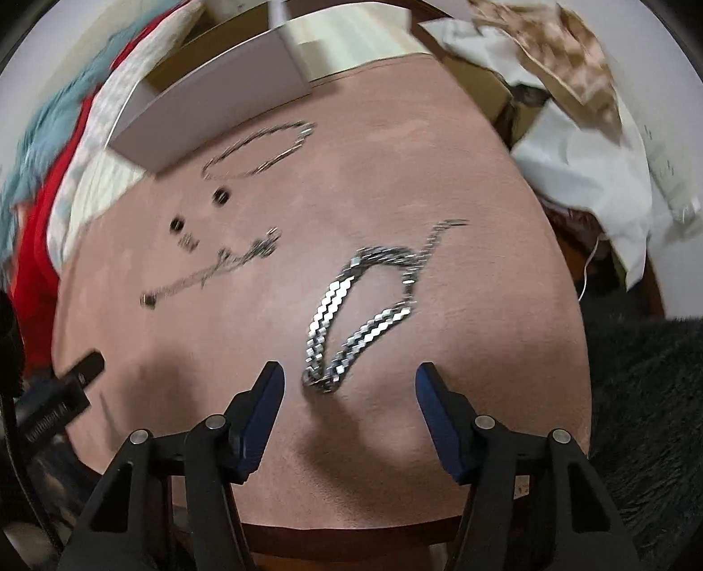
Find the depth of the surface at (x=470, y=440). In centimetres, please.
Estimated at 6.6 centimetres.
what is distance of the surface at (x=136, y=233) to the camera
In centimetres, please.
21.9 centimetres.
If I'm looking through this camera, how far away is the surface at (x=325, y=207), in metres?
I'd say 0.168 metres.
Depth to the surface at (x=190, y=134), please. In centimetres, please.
Somewhere near 18.4 centimetres.
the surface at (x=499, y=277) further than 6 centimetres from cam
yes
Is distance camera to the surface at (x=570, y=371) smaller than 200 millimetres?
yes
